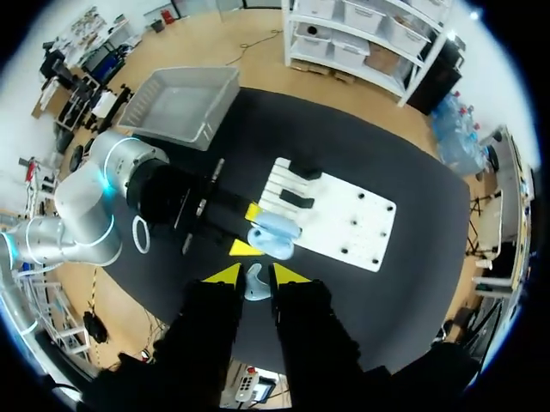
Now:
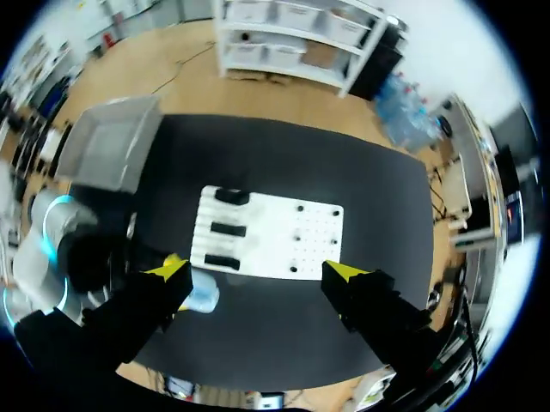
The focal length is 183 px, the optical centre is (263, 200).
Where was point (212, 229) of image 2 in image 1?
[280, 197]
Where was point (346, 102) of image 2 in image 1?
[405, 112]
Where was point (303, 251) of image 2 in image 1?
[356, 236]
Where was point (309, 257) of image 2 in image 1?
[360, 243]
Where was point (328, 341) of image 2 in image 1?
[353, 332]
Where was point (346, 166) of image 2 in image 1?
[404, 168]
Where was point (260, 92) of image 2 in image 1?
[325, 86]
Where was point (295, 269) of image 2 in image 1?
[345, 251]
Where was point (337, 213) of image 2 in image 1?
[390, 208]
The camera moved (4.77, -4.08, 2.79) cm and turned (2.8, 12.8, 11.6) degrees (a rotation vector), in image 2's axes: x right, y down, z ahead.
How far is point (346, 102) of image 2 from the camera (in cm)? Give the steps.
In image 1: (405, 112)
Lens distortion: too large to triangulate
Depth by eye ~ 141.5 cm
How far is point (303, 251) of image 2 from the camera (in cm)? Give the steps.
In image 1: (356, 236)
Lens distortion: too large to triangulate
Depth by eye ~ 33.9 cm
